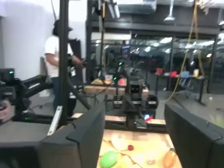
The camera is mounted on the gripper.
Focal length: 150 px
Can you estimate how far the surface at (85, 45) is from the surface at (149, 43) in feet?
6.3 feet
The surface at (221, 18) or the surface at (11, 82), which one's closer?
the surface at (11, 82)
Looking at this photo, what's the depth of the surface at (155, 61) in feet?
15.4 feet
